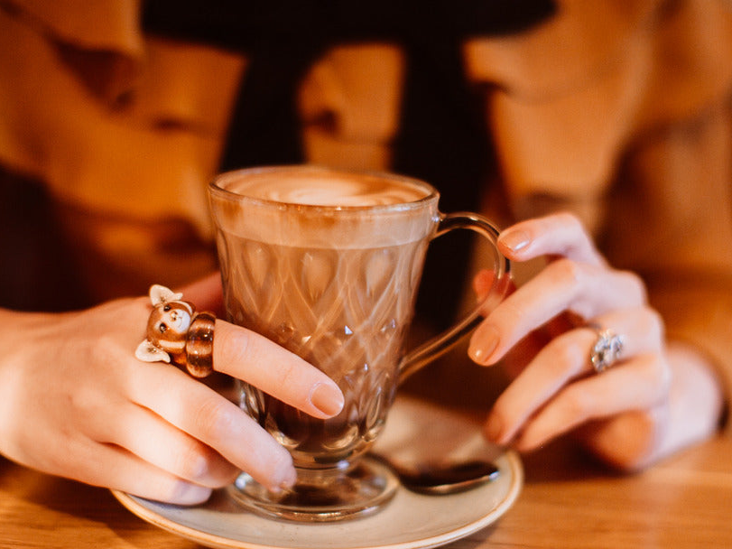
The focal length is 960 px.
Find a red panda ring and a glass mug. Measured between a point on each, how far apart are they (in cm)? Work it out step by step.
Red panda ring: pixel (178, 334), depth ≈ 32.5 cm
Glass mug: pixel (330, 312), depth ≈ 33.3 cm
Gap across the image ≈ 5.2 cm
Depth gap = 33.3 − 32.5 = 0.8 cm
Total distance = √(gap across the image² + depth gap²) = √(5.2² + 0.8²) = 5.3 cm
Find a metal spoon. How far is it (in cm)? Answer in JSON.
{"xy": [442, 475], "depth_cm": 38.1}
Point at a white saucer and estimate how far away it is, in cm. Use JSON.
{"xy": [370, 530], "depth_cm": 33.7}
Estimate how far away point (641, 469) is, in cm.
42.1
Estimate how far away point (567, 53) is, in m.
0.533
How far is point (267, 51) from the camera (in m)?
0.498
